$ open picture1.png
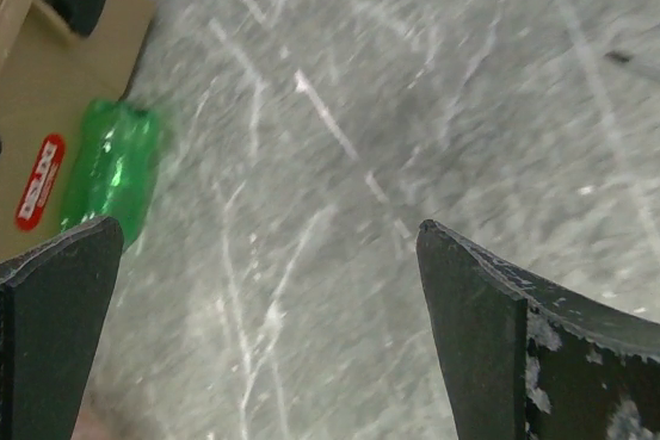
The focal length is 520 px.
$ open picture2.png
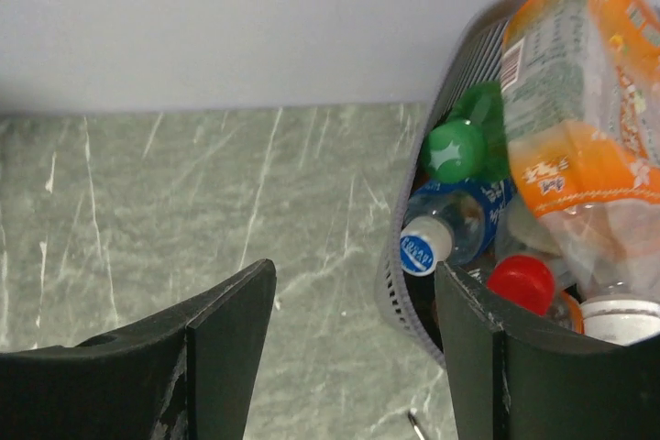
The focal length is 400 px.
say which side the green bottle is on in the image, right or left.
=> right
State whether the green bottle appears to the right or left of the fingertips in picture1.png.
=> left
